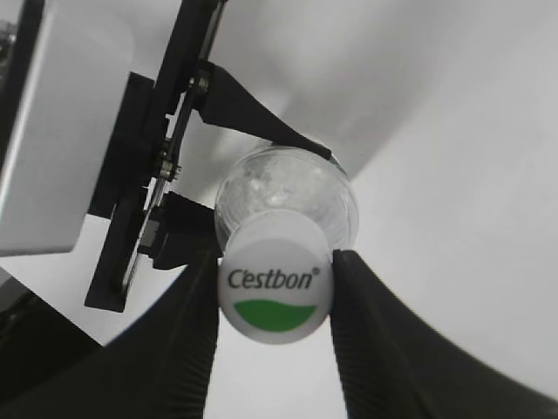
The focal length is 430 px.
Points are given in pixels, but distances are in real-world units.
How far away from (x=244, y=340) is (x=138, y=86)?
0.21 metres

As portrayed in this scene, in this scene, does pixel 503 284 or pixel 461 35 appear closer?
pixel 461 35

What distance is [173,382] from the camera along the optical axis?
0.07 meters

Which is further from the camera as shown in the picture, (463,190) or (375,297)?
(463,190)

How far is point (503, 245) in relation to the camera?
0.28 m

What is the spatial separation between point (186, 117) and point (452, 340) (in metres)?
0.24

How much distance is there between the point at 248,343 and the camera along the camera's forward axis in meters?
0.31

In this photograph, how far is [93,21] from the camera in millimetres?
109

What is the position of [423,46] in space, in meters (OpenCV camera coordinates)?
(0.086, -0.089, 0.260)

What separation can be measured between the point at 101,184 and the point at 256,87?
0.433 feet

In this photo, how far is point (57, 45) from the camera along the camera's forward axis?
103 millimetres

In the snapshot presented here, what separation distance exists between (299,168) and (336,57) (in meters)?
0.13

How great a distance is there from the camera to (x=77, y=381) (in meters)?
0.07

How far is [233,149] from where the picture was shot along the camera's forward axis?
0.28 metres

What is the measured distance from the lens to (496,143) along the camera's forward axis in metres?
0.27

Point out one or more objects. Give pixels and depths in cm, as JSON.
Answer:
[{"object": "cap", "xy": [275, 288], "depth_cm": 11.1}]

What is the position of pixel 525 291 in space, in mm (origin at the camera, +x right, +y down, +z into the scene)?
(163, 65, 289)

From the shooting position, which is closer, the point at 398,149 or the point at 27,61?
the point at 27,61
